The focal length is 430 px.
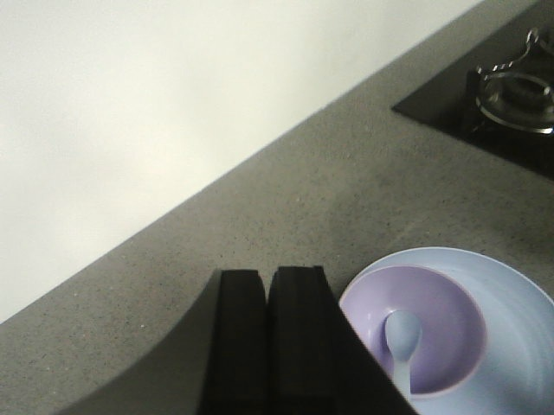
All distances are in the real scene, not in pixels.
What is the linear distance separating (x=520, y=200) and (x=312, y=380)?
571 millimetres

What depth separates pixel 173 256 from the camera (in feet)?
2.01

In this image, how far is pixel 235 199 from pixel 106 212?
18.7 cm

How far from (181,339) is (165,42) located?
0.53 meters

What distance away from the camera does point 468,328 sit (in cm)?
41.0

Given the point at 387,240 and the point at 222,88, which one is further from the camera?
the point at 222,88

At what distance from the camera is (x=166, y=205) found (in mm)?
675

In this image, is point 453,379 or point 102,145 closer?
point 453,379

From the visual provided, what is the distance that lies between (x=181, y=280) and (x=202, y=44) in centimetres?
32.2

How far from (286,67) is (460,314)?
44.7 centimetres

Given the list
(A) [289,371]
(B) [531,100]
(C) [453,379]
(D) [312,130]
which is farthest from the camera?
(D) [312,130]

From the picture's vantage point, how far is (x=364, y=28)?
760 mm

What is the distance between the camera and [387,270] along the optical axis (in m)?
0.46

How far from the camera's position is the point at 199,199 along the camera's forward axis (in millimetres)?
685

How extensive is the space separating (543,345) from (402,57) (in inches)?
23.71

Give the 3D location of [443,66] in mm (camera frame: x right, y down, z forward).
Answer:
(330, -228, 800)

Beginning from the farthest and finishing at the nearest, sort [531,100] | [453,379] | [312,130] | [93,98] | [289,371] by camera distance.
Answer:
[312,130], [531,100], [93,98], [453,379], [289,371]

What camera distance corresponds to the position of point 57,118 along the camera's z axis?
1.678 feet

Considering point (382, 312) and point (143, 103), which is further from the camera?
point (143, 103)

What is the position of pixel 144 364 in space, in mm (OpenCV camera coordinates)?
(-21, 31, 75)

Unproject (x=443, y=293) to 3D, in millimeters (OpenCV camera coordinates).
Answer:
(181, 107, 439)

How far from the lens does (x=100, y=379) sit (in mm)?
502

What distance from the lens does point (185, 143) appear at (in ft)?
2.10
